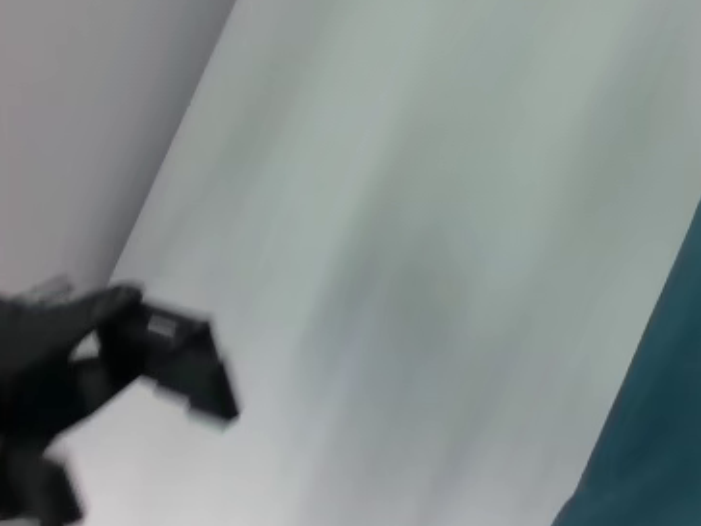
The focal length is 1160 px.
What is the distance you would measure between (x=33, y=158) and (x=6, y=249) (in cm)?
7.3

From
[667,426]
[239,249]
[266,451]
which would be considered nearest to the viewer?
[667,426]

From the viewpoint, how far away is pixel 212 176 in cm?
80.8

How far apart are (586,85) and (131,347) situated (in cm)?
20.6

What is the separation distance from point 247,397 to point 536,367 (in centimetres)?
23.7

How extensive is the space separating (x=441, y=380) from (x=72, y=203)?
543mm

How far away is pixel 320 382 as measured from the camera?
1.866 ft

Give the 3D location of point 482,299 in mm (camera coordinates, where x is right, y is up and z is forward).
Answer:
(54, -15, 477)

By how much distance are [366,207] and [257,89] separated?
0.236 metres

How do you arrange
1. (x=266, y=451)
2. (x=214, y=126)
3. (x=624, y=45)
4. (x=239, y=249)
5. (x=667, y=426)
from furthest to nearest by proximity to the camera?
(x=214, y=126), (x=239, y=249), (x=266, y=451), (x=624, y=45), (x=667, y=426)

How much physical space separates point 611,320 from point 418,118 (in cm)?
21.2

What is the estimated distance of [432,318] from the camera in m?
0.505

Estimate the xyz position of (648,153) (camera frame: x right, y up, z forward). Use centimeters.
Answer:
(10.9, 4.0, 42.1)

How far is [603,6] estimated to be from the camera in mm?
480

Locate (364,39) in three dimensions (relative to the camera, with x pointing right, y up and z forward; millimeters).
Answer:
(8, 130, 676)

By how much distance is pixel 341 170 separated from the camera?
638 millimetres

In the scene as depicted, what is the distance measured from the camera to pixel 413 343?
510 millimetres

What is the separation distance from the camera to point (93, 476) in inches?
30.47

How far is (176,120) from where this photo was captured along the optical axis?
37.94 inches

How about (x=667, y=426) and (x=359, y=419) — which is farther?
(x=359, y=419)

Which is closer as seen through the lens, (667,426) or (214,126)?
(667,426)

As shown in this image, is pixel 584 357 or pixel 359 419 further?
pixel 359 419

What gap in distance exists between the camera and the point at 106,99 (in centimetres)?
94.1
